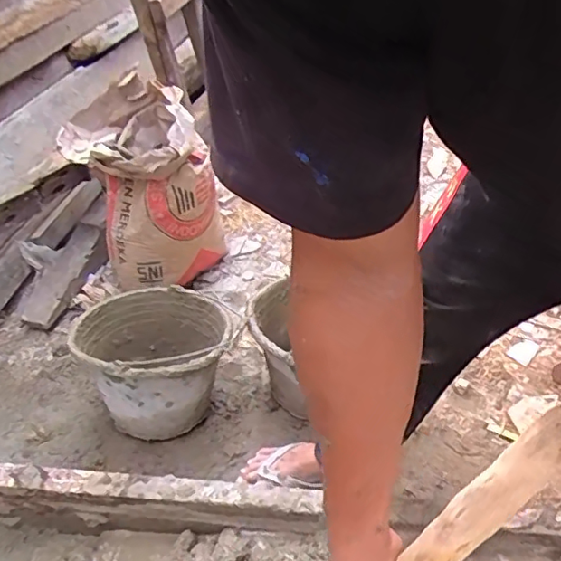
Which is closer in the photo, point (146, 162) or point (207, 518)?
point (207, 518)

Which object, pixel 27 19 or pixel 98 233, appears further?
pixel 27 19

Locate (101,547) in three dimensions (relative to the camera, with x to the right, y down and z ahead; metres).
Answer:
(-0.302, 0.451, 0.956)

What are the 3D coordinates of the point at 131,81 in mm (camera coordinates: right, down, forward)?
(-365, -486, 1384)

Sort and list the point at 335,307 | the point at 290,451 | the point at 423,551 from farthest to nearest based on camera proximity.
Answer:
the point at 290,451
the point at 423,551
the point at 335,307

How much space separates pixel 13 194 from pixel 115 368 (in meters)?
0.690

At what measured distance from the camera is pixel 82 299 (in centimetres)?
152.0

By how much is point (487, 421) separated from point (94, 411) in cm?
84.1

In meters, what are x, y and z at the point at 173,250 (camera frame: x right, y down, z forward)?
(-0.277, -0.078, 1.463)

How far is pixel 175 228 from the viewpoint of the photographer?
137.1 centimetres

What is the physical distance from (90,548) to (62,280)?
2.551 ft

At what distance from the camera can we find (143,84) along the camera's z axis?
1.391 metres

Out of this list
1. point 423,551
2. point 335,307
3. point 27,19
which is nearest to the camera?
point 335,307

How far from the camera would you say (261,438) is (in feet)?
3.695

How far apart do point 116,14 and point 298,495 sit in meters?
1.793

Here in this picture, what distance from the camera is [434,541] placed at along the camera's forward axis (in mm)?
457

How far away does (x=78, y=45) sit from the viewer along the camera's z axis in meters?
1.903

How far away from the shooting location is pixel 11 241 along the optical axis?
5.300 feet

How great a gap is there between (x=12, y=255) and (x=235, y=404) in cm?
89.6

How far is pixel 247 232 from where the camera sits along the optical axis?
171.6 centimetres

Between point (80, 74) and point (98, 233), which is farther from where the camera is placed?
point (80, 74)

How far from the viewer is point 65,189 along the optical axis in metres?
1.618

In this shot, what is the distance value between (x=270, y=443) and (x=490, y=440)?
0.446 meters
